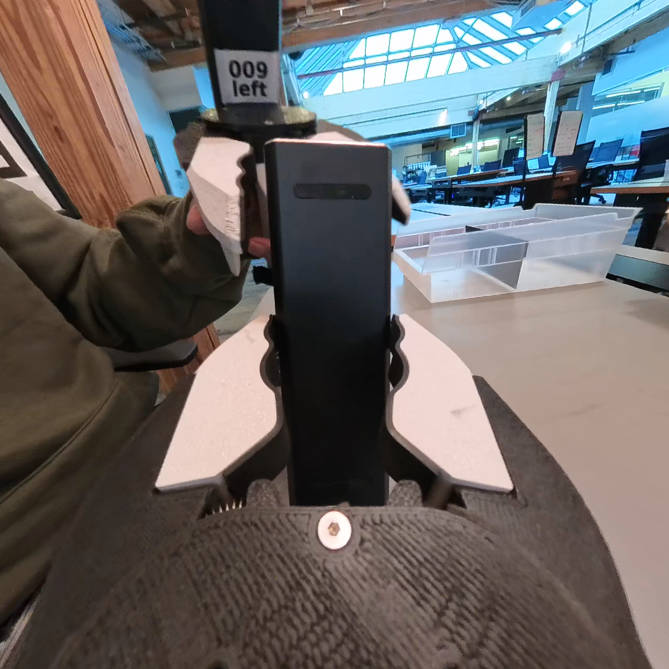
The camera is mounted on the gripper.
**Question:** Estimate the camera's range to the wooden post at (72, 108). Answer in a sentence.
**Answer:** Along the camera's viewing axis, the wooden post at (72, 108) is 62.9cm out.

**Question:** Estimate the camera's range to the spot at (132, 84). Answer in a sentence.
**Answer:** Along the camera's viewing axis, the spot at (132, 84) is 375.6cm out.

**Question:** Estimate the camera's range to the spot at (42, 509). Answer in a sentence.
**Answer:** Along the camera's viewing axis, the spot at (42, 509) is 19.9cm out.

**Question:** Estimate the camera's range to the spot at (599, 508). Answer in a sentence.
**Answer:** Along the camera's viewing axis, the spot at (599, 508) is 15.6cm out.

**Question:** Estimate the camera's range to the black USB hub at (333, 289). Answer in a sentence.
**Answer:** Along the camera's viewing axis, the black USB hub at (333, 289) is 11.5cm out.

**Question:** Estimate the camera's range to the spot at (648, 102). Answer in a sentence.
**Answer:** Along the camera's viewing axis, the spot at (648, 102) is 456.0cm out.

